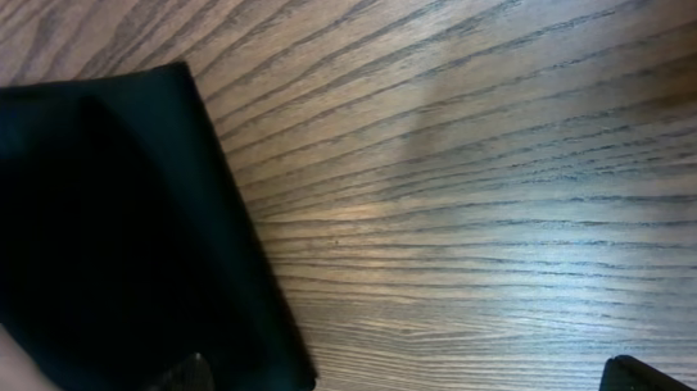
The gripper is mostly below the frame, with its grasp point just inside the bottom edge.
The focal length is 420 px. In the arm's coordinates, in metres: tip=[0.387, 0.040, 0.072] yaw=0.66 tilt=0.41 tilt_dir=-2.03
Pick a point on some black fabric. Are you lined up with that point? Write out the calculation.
Black fabric: at (136, 282)
Spot straight below the gripper: (485, 205)
Offset right in the picture ≈ -0.197 m
Offset up in the picture ≈ -0.089 m
Picture right, in the arm's axes = (cos(yaw), sin(yaw)) = (cos(0.66), sin(0.66)) = (0.790, 0.613)
Picture up, in the arm's axes = (-sin(yaw), cos(yaw)) = (-0.613, 0.790)
Move = offset right × picture right + offset up × picture up = -0.197 × (0.790, 0.613) + (-0.089) × (-0.613, 0.790) = (-0.101, -0.191) m
Goal = tip + move = (0.387, 0.040) + (-0.101, -0.191) = (0.286, -0.151) m
Length of the move = √((-0.101)² + (-0.191)²) = 0.216 m
Lined up (within 0.02 m)? 0.216 ≥ 0.02, so no
